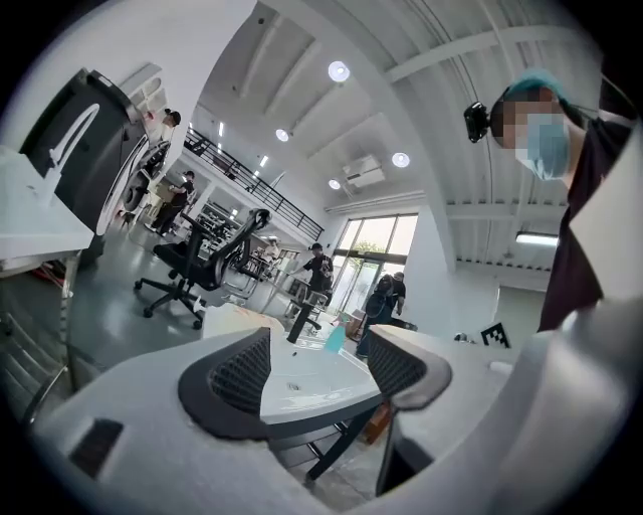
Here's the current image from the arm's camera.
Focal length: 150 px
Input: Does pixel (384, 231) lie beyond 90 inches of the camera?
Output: Yes
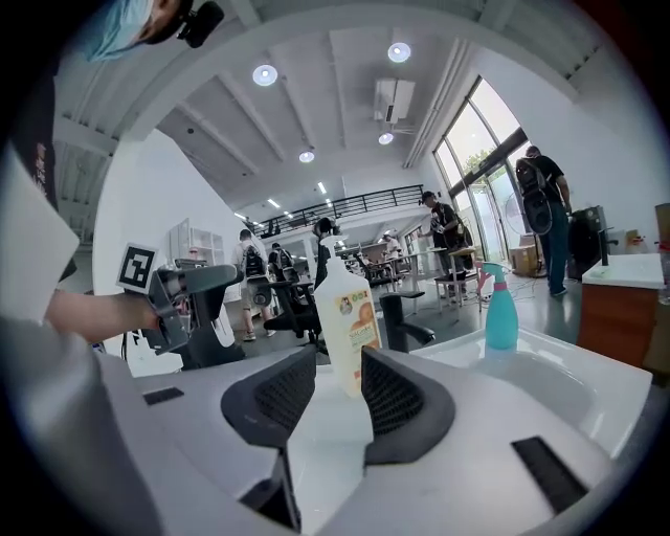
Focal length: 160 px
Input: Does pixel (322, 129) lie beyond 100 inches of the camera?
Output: Yes
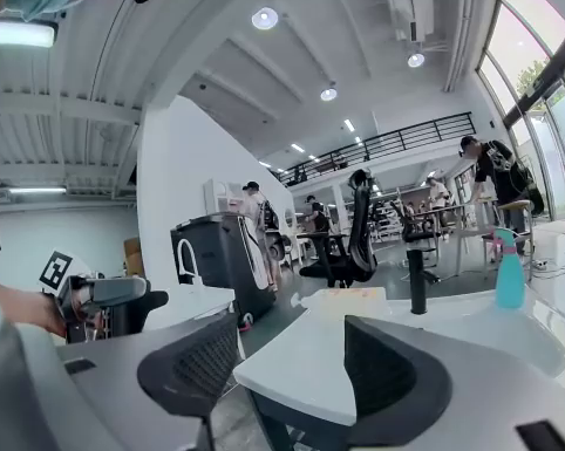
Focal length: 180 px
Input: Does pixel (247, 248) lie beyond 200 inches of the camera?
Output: No
